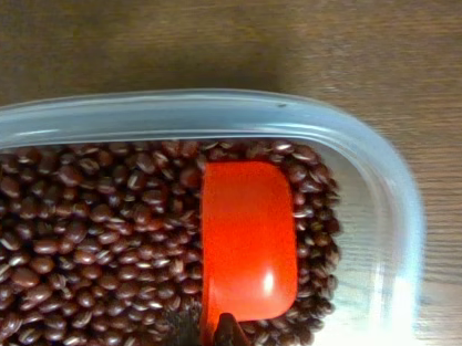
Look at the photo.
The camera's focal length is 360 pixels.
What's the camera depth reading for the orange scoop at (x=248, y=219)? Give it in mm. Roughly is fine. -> Close to 110 millimetres.
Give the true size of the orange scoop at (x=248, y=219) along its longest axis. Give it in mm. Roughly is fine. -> About 50 millimetres, I think.
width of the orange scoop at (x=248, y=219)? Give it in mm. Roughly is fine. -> Something like 28 millimetres.
